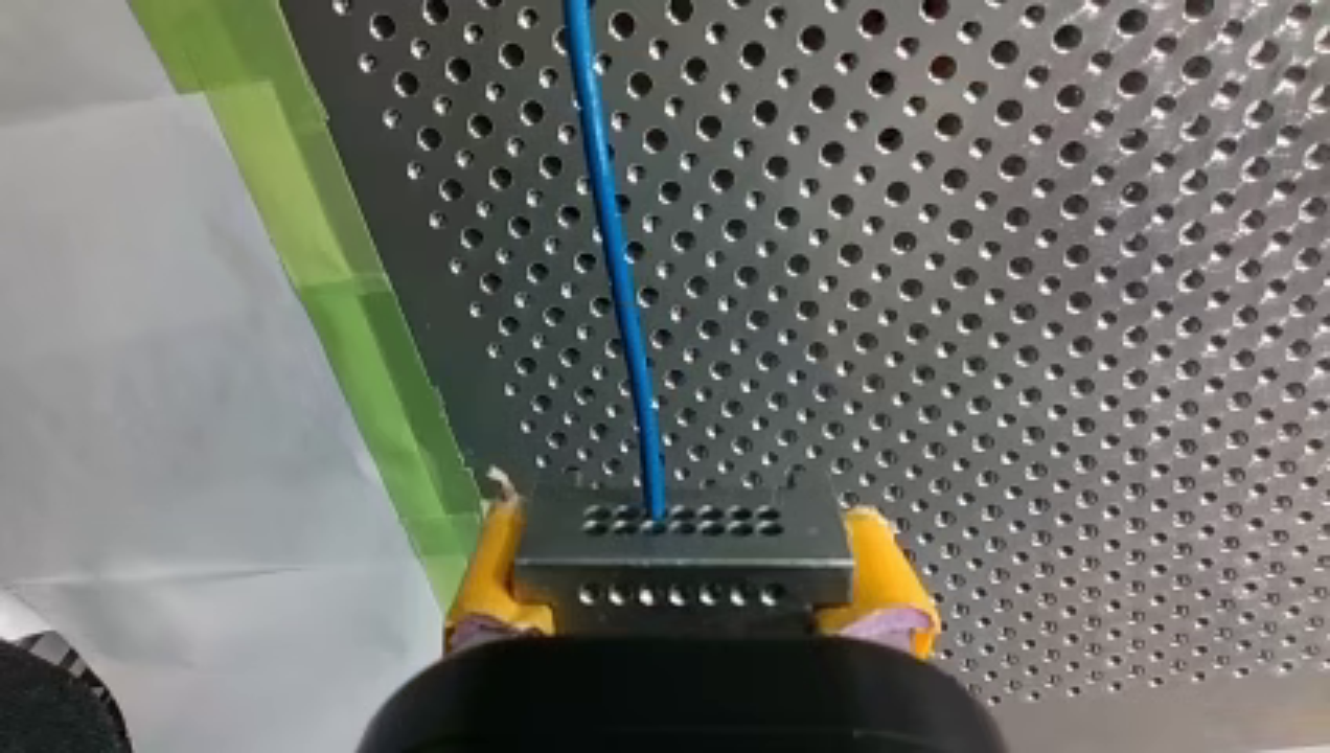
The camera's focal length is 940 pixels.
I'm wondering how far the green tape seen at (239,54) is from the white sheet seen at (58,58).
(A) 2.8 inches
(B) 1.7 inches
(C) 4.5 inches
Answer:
(A) 2.8 inches
